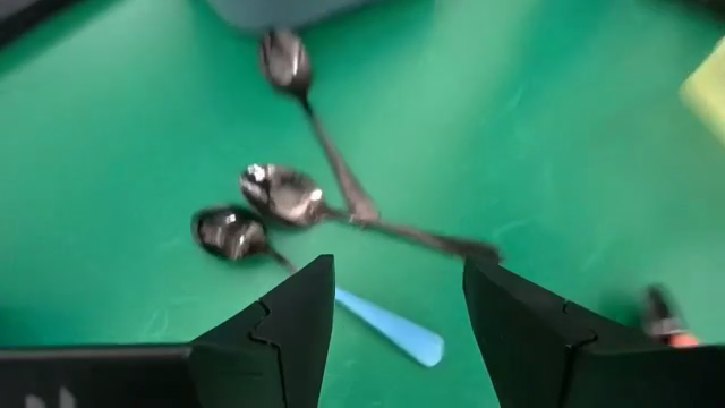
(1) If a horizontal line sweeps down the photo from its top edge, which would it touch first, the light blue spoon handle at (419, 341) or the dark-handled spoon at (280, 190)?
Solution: The dark-handled spoon
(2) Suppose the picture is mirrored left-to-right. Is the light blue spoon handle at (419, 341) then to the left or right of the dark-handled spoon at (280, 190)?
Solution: Left
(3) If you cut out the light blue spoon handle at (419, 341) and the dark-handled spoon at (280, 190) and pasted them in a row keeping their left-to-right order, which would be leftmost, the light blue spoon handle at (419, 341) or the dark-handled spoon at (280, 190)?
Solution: The dark-handled spoon
